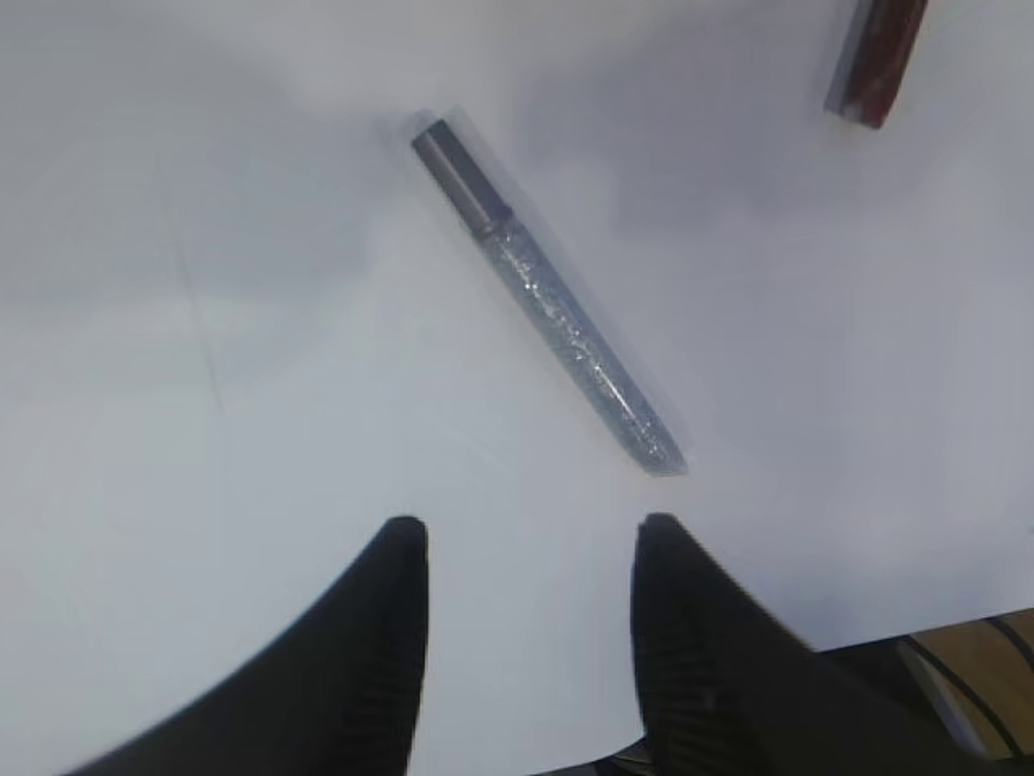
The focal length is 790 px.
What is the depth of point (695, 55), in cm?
23.3
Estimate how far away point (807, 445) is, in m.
0.270
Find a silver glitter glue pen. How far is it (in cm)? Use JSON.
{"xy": [508, 243], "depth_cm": 22.6}
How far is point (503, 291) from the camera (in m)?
0.239
